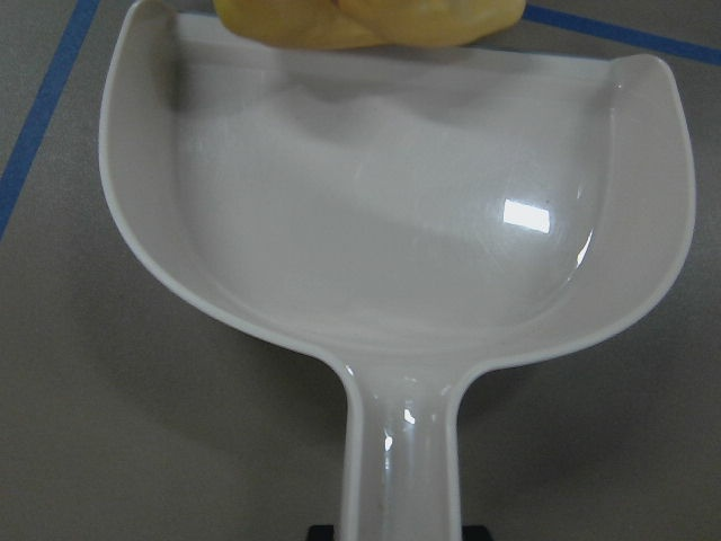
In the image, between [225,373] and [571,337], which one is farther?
[225,373]

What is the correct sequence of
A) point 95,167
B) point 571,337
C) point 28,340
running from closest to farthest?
point 571,337 < point 28,340 < point 95,167

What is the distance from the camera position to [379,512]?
0.143 metres

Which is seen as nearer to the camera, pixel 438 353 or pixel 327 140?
pixel 438 353

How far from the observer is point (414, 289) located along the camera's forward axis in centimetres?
21.5

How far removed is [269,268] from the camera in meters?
0.213

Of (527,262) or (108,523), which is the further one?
(527,262)

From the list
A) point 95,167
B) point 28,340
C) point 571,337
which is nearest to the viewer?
point 571,337

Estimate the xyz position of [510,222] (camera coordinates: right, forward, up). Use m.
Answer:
(0.065, 0.227, 0.022)

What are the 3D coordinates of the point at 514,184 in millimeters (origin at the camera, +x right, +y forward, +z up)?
(68, 233, 40)

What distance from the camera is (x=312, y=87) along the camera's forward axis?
0.782ft

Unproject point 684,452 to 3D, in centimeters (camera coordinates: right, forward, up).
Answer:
(13.3, 21.4, -7.3)

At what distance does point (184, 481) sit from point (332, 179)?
0.439 feet

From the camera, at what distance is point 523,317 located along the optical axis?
214mm

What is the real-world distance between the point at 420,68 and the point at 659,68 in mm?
107

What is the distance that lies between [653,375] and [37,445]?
9.76 inches

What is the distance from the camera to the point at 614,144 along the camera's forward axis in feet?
0.784

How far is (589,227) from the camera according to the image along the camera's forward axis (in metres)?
0.228

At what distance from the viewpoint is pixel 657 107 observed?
8.93 inches

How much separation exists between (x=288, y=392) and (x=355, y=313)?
0.041m

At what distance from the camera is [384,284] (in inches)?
8.45
